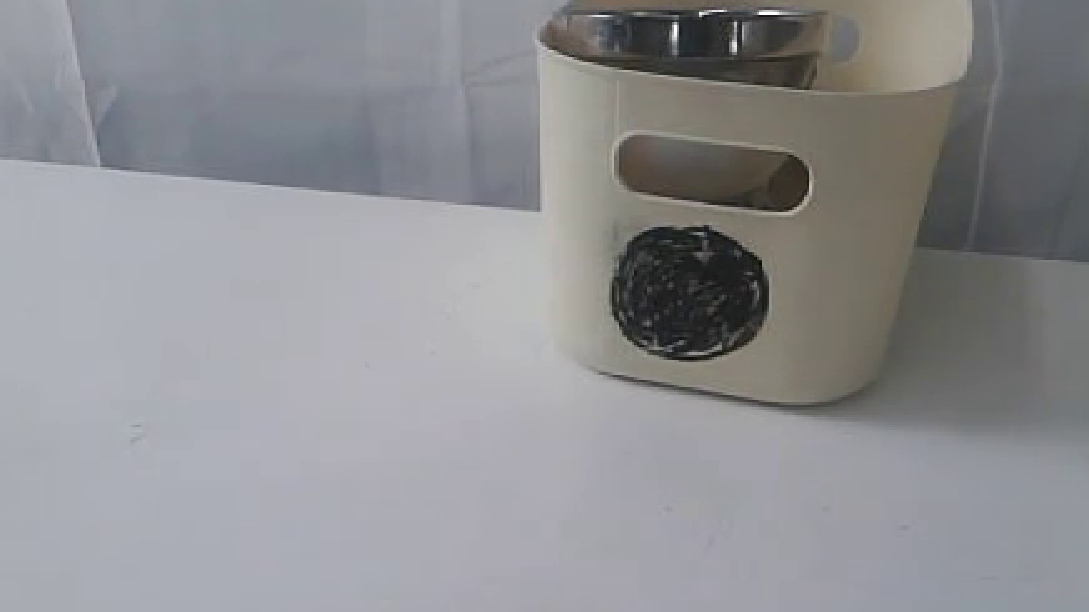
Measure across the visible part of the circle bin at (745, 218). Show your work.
Actual span ≈ 18.0 cm
Edges: (541, 164), (927, 194)
Apparent span = √((927 - 541)² + (194 - 164)²) = 387 px
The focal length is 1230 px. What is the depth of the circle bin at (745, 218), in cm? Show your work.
Distance = focal length · actual span / apparent span = 1230 · 18.0 / 387 = 57.2 cm
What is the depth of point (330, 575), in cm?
46.4
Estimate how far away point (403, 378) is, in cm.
61.0
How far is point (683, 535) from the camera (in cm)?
49.7
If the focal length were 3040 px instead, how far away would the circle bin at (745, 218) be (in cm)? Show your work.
Distance = focal length · actual span / apparent span = 3040 · 18.0 / 387 = 141.4 cm
